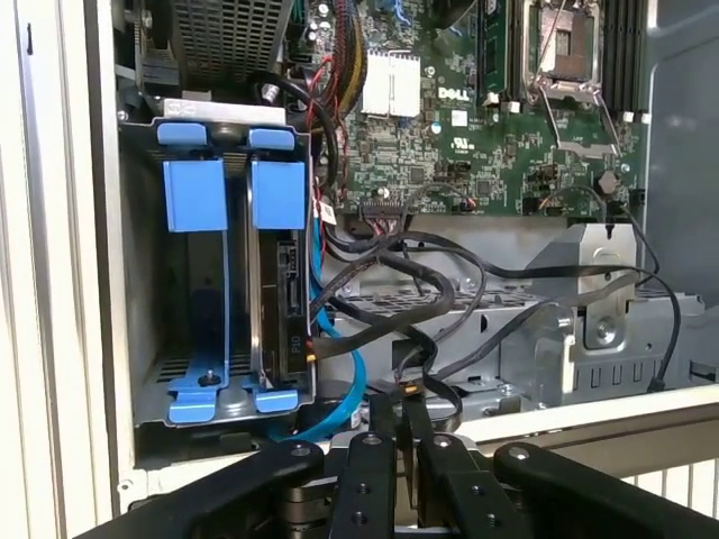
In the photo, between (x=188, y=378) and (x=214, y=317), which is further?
(x=214, y=317)

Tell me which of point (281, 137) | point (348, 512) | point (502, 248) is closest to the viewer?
point (348, 512)

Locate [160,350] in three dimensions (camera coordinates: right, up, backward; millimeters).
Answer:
(-109, -41, -243)

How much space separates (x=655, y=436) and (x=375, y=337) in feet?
0.541

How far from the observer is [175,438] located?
0.168m

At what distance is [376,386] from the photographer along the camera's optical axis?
0.245m

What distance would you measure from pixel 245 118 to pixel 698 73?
1.264 feet

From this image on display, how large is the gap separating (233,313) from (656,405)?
0.719 ft

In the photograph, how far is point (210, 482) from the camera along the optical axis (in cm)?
9.9

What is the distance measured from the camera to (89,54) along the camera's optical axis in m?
0.142

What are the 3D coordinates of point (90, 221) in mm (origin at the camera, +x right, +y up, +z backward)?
(-176, 35, -290)

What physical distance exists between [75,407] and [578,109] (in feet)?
1.467

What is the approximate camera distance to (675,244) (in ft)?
1.254

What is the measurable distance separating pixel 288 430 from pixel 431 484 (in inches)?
3.60

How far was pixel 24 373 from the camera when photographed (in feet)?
0.927

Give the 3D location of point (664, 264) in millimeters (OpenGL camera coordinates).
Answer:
(272, 10, -392)

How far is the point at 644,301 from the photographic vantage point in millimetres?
313

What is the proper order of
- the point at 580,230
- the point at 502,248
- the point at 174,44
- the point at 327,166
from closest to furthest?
the point at 174,44, the point at 327,166, the point at 580,230, the point at 502,248

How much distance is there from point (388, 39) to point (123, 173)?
23.8 centimetres

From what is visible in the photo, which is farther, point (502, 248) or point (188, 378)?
point (502, 248)

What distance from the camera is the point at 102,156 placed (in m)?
0.146

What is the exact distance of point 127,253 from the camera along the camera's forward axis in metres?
0.161

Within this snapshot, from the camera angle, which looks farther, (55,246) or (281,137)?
(55,246)
